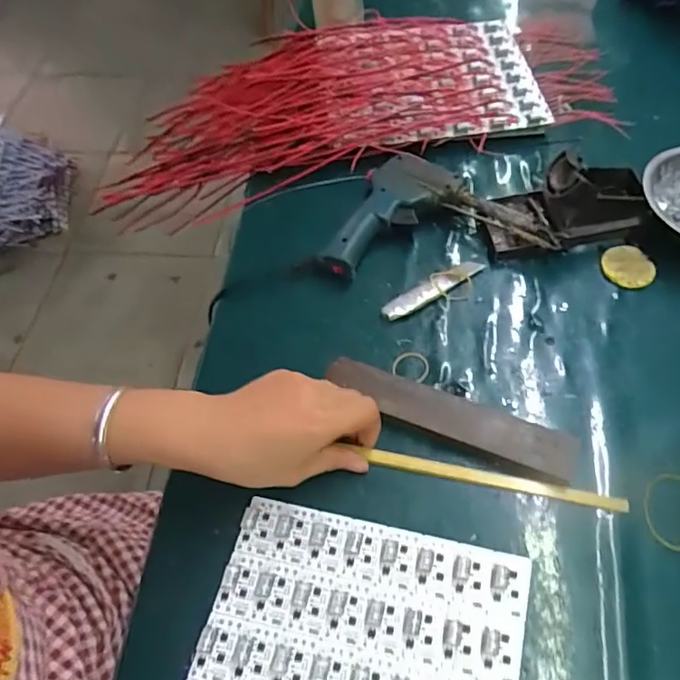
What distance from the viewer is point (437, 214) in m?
0.54

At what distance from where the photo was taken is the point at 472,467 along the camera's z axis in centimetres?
40.7

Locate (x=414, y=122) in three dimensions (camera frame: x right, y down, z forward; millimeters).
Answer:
(81, -230, 596)

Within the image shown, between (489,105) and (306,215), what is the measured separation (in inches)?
9.62

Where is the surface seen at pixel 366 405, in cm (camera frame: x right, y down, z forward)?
(2.0, 4.7, 39.3)

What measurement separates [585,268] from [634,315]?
0.221 ft

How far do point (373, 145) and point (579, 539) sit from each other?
0.43 metres

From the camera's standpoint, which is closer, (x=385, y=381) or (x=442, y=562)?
(x=442, y=562)

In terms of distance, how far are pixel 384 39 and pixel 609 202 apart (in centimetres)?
36.3

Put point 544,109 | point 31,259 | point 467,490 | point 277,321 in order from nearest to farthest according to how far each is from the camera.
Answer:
point 467,490, point 277,321, point 544,109, point 31,259

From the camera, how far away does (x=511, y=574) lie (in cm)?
36.1

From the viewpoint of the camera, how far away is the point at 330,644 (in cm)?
35.5

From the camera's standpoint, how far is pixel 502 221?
20.60 inches

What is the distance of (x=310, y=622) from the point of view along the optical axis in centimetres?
36.3

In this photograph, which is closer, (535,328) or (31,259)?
(535,328)

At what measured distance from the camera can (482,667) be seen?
33.6 cm

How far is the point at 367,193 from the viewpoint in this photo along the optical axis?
54.7cm

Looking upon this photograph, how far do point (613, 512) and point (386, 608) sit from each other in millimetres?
176

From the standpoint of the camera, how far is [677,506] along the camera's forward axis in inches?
14.73

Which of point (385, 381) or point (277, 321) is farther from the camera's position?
point (277, 321)

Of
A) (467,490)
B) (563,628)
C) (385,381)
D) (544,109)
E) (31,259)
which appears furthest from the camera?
(31,259)

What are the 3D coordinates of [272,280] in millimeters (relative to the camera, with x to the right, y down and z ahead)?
(-61, -55, 529)

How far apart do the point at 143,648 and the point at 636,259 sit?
51.0 cm
